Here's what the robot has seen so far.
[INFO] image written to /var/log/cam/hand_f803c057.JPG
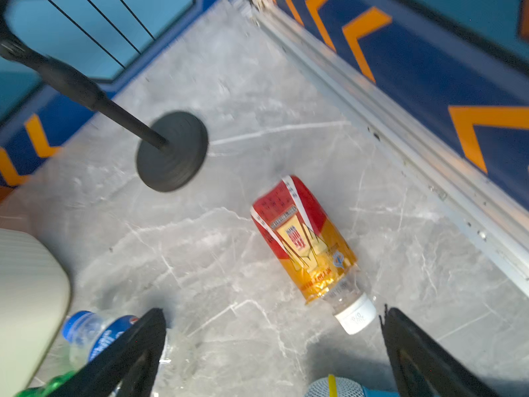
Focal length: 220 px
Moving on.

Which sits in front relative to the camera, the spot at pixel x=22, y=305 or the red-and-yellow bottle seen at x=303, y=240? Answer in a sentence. Between the spot at pixel x=22, y=305 and the red-and-yellow bottle seen at x=303, y=240, the one closer to the camera is the red-and-yellow bottle seen at x=303, y=240.
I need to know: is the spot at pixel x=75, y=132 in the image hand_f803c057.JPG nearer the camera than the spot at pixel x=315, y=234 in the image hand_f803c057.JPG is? no
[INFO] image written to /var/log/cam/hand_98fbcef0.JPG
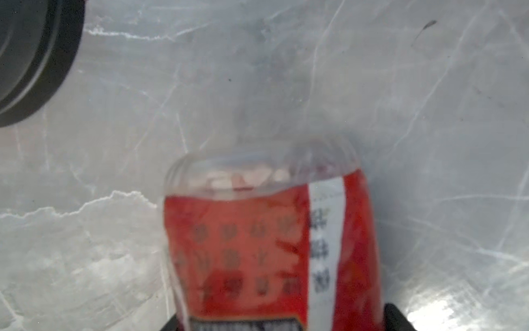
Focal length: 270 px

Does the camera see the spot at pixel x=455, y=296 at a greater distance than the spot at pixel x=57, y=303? no
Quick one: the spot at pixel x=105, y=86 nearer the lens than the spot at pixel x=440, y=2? no
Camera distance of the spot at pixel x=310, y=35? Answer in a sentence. Measured from the camera, the spot at pixel x=310, y=35 is 11.1 centimeters away.
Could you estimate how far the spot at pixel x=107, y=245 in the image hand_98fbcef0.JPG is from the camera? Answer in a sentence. The depth of the spot at pixel x=107, y=245 in the image hand_98fbcef0.JPG is 14.1 centimeters.
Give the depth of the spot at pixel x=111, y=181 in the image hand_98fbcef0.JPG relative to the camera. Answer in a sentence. The distance between the camera and the spot at pixel x=111, y=181 in the image hand_98fbcef0.JPG comes out to 13.9 centimeters.
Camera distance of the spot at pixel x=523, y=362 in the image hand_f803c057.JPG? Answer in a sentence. Along the camera's viewing axis, the spot at pixel x=523, y=362 in the image hand_f803c057.JPG is 16.0 centimeters out.
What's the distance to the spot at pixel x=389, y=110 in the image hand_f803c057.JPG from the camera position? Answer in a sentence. From where the picture was taken, the spot at pixel x=389, y=110 in the image hand_f803c057.JPG is about 28.4 centimeters away.
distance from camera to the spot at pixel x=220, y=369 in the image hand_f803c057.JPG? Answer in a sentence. Relative to the camera, the spot at pixel x=220, y=369 in the image hand_f803c057.JPG sits at a depth of 23.4 centimeters.
